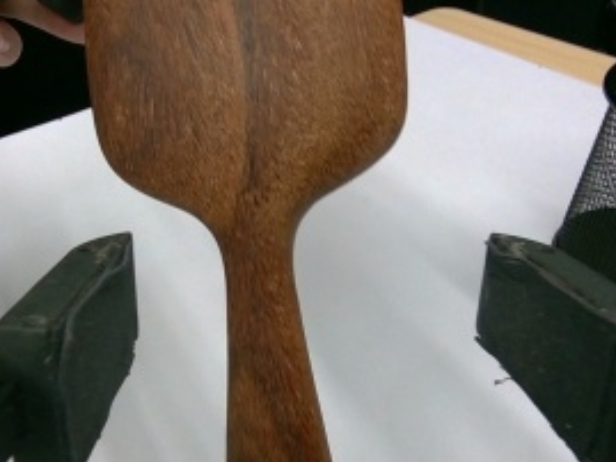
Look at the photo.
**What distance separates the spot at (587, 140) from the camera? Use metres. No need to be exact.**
0.36 m

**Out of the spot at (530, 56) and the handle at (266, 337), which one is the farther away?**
the spot at (530, 56)

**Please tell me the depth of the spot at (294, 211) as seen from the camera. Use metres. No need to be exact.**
0.12 m

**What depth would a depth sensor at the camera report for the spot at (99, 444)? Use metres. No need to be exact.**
0.21 m

